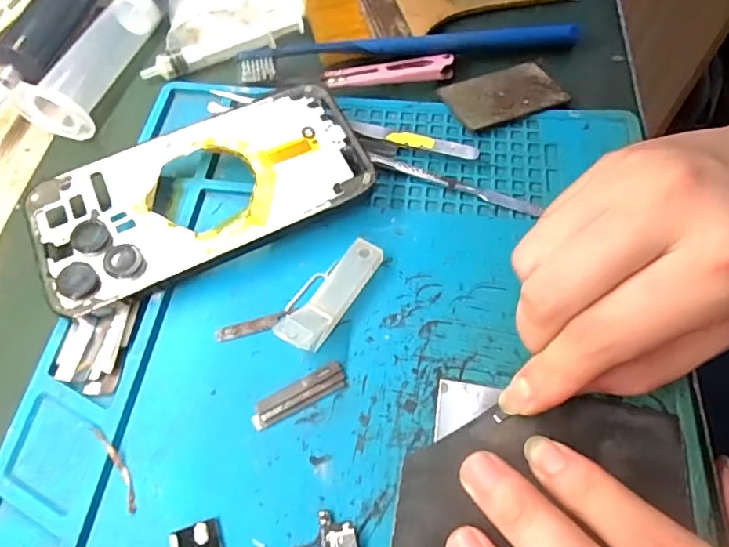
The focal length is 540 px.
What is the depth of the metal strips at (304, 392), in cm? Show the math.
Edge pixels: (252, 421), (344, 371)
Real span across the line of sight ≈ 4.0 cm
Span in pixels = sqrt((344 - 252)^2 + (421 - 371)^2) = 105 px
Depth = focal length * real span / span in pixels = 540 * 4.0 / 105 = 20.6 cm
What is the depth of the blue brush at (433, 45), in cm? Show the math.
Edge pixels: (239, 68), (580, 29)
Real span across the line of sight ≈ 18.7 cm
Span in pixels = sqrt((580 - 239)^2 + (68 - 29)^2) = 343 px
Depth = focal length * real span / span in pixels = 540 * 18.7 / 343 = 29.4 cm
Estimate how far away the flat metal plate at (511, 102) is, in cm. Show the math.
Edge pixels: (451, 112), (556, 81)
Real span across the line of sight ≈ 5.7 cm
Span in pixels = sqrt((556 - 451)^2 + (112 - 81)^2) = 109 px
Depth = focal length * real span / span in pixels = 540 * 5.7 / 109 = 28.2 cm
